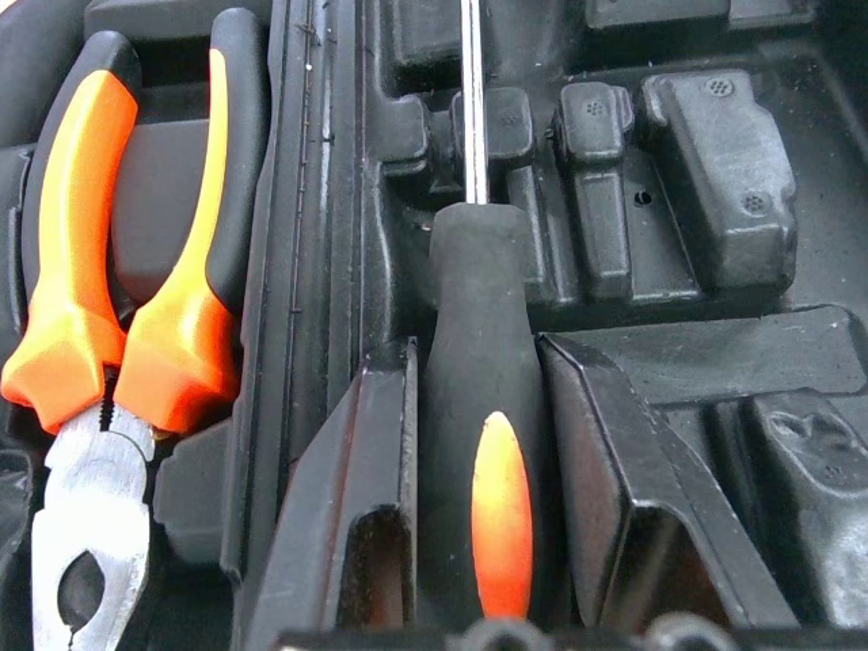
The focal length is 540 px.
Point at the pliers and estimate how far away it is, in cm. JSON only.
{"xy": [96, 299], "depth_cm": 10.8}
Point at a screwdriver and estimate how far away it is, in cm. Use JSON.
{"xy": [467, 339], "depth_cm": 8.2}
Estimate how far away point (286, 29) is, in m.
0.12
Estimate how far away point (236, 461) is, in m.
0.09
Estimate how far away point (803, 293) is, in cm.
11.0
